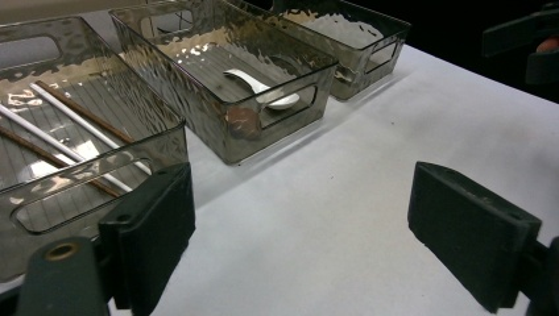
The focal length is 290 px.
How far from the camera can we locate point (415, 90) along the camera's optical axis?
442 millimetres

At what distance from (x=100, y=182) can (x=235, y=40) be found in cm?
29.6

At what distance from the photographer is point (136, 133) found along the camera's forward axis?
309 mm

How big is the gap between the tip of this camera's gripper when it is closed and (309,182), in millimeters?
177

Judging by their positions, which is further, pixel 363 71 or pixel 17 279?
pixel 363 71

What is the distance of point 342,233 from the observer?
0.818ft

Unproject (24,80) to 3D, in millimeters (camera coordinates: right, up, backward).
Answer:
(-307, 93, -342)

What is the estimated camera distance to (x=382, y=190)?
290mm

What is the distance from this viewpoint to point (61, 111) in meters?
0.323

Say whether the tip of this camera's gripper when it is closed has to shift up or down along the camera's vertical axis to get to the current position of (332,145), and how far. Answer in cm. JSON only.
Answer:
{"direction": "up", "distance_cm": 2.2}

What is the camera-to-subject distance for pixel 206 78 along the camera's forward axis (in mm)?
404

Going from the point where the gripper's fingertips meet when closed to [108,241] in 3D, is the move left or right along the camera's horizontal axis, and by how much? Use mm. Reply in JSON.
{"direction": "left", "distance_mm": 48}

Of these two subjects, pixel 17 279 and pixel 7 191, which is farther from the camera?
pixel 17 279

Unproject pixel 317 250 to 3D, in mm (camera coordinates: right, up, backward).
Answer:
(31, -76, -235)

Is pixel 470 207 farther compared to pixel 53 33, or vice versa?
pixel 53 33

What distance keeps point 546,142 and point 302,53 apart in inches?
13.58

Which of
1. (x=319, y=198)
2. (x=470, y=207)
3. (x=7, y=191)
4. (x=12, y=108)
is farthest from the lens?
(x=12, y=108)

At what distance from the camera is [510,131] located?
38.9cm

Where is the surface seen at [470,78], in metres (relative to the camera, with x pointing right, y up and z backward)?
(0.329, 0.138, -0.489)

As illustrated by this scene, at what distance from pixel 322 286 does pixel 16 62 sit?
415 millimetres

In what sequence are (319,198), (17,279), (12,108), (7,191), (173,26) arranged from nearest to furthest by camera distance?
(7,191) → (17,279) → (319,198) → (12,108) → (173,26)

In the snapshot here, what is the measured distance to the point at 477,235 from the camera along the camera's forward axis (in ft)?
0.220

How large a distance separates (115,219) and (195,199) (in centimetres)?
20.0

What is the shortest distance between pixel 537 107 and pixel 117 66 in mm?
590

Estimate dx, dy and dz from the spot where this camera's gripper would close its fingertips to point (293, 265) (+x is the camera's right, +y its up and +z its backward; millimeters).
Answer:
(1, -77, -111)

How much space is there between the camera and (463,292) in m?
0.222
